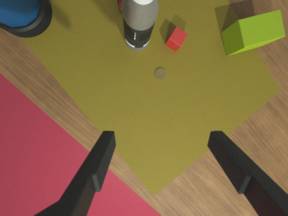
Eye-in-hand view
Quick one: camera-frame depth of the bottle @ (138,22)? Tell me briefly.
Maybe 5.9 inches.

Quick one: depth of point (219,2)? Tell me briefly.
Maybe 9.7 inches.

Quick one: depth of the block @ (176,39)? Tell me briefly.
Maybe 8.5 inches.

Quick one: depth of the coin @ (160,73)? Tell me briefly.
Maybe 9.4 inches.

